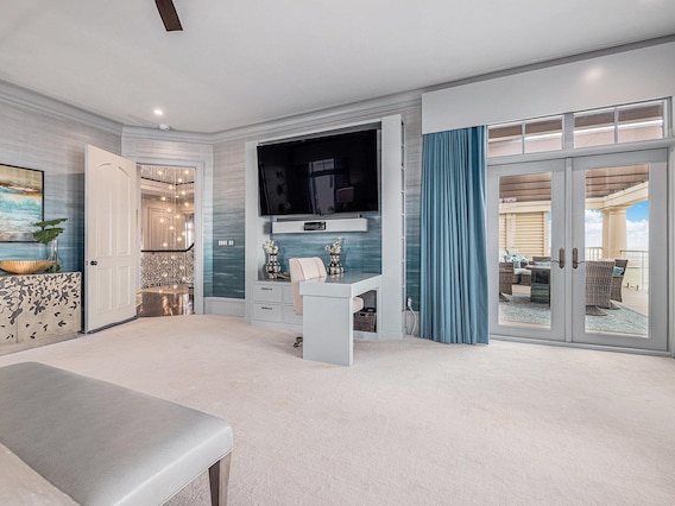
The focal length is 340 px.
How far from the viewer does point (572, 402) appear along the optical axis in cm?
242

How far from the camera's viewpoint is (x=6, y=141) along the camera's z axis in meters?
3.67

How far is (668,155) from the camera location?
3412 mm

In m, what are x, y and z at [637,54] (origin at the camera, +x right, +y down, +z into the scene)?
(2.79, -1.86, 3.31)

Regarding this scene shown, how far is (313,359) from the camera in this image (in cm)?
322

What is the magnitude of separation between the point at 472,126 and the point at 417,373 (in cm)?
275

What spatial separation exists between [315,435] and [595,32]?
13.2 ft

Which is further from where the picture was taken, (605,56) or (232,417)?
(605,56)

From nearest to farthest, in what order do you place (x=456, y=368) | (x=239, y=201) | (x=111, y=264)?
(x=456, y=368)
(x=111, y=264)
(x=239, y=201)

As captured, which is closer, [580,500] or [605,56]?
[580,500]

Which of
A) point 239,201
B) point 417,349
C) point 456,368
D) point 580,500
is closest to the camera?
point 580,500

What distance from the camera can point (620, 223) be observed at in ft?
11.8

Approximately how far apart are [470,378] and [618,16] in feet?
10.6

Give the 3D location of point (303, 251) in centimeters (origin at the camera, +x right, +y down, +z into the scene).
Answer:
(-50, -3, 486)

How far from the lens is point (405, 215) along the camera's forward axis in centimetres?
431

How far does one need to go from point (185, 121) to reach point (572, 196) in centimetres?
506

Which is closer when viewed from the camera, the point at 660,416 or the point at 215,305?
the point at 660,416

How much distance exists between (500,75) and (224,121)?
366 centimetres

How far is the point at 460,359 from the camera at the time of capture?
10.9 feet

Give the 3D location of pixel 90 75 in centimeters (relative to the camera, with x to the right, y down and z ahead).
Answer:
(-265, -190, 352)

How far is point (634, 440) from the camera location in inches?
77.2

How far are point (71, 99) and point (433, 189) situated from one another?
14.9 ft

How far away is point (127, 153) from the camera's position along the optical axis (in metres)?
5.03
